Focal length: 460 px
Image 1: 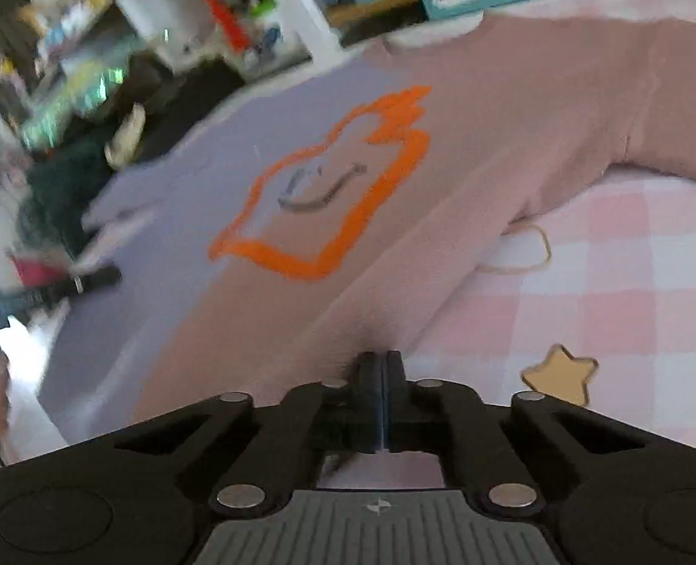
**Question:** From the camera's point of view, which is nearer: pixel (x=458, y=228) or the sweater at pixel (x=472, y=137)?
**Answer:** pixel (x=458, y=228)

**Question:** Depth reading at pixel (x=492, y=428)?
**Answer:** approx. 0.08 metres

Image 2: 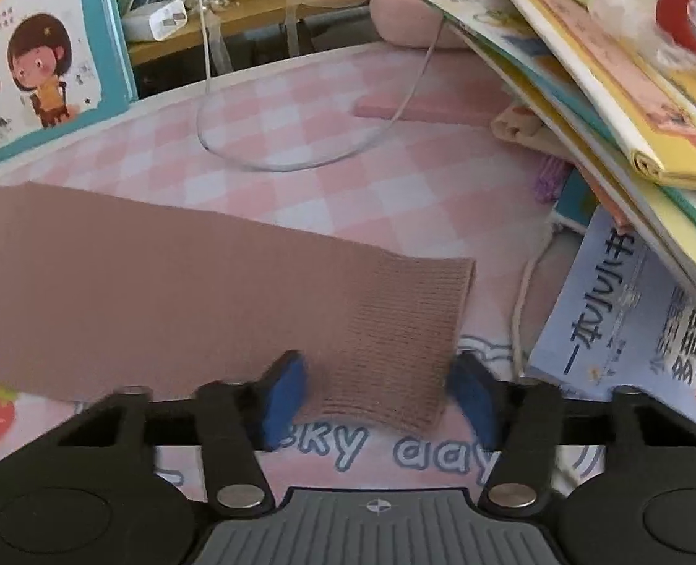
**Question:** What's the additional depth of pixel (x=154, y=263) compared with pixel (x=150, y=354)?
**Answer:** approx. 0.03 metres

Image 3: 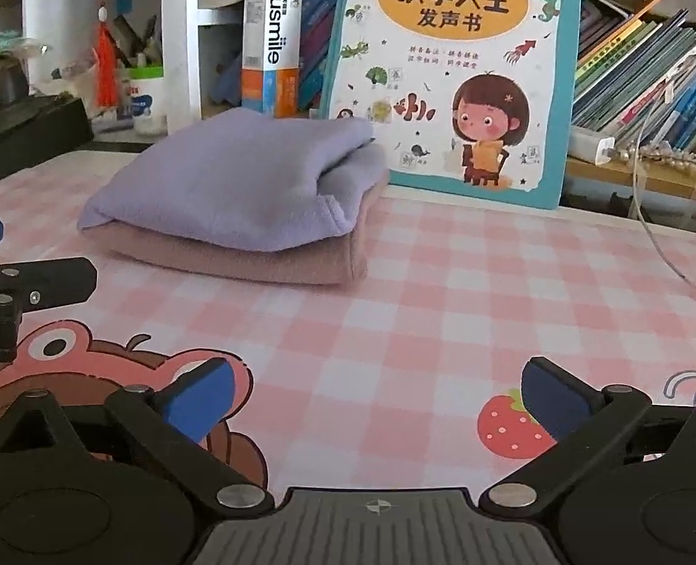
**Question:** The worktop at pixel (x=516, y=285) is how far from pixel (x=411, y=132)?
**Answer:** approx. 0.20 metres

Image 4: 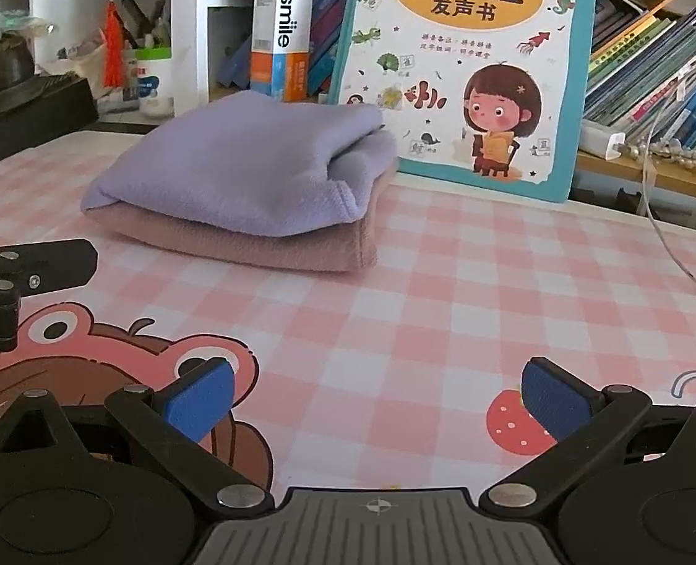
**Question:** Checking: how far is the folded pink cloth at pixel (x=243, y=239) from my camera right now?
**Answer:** approx. 0.26 metres

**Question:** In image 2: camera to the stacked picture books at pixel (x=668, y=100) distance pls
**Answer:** approx. 0.13 metres

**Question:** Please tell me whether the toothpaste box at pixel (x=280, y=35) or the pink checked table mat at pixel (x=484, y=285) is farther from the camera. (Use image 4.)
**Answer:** the toothpaste box

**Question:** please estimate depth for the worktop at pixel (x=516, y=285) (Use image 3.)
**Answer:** approx. 0.28 metres

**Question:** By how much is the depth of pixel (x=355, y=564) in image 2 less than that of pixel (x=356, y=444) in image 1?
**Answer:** 0.05 metres

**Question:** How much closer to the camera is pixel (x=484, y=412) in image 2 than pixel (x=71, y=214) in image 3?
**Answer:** 0.26 metres

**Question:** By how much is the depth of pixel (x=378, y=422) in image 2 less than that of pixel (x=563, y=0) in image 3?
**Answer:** 0.18 metres

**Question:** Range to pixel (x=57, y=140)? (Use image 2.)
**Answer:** approx. 0.34 metres

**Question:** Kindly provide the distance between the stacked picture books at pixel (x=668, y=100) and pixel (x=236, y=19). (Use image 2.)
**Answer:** approx. 0.34 metres

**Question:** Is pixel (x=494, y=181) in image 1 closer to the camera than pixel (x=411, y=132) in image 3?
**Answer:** yes

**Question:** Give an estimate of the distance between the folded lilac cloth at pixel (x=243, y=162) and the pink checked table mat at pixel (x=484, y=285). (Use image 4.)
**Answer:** approx. 0.16 metres

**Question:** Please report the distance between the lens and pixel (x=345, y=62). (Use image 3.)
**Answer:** approx. 0.42 metres

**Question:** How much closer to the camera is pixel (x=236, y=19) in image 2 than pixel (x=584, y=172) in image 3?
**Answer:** 0.06 metres

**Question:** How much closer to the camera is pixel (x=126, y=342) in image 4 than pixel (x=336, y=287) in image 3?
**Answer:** 0.06 metres

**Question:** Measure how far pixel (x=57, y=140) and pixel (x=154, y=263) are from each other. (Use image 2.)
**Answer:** approx. 0.24 metres

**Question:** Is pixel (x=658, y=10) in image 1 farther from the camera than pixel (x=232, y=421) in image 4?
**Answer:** yes

